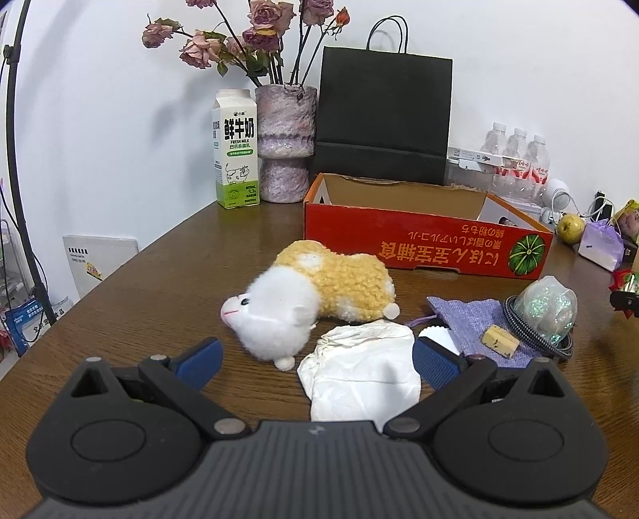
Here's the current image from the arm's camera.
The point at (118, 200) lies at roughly 744 mm from the camera.
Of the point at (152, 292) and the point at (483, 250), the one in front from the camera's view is the point at (152, 292).
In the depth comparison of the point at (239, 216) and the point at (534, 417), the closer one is the point at (534, 417).
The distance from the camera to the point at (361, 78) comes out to 474 mm.
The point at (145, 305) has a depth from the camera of 254 mm.
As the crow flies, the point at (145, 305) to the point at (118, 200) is 698 mm.
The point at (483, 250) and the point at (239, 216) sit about 388 mm from each other.
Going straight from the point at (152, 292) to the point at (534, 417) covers 318 mm.
